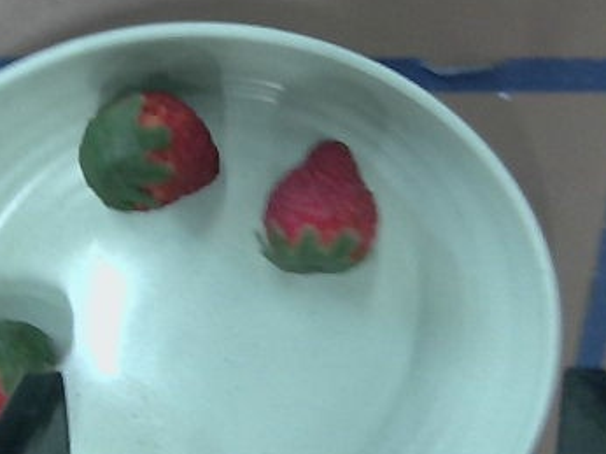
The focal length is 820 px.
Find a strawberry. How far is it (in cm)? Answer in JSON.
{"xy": [321, 212], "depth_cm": 20.1}
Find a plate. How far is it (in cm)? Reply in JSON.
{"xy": [295, 440], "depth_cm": 24.8}
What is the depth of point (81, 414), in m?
0.241
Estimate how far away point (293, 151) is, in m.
0.214
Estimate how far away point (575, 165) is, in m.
0.228
